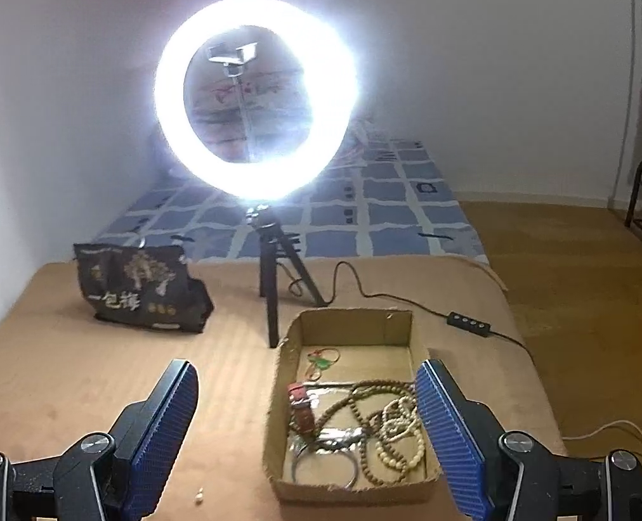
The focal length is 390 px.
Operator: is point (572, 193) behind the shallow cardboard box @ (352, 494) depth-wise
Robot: yep
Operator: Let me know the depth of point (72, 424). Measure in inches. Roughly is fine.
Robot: about 17 inches
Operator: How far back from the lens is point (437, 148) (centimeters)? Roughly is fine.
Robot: about 168 centimeters
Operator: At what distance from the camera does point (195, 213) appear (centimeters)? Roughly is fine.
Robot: about 104 centimeters
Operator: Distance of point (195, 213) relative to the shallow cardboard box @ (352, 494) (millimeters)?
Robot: about 894 millimeters
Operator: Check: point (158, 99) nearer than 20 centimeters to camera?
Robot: nope
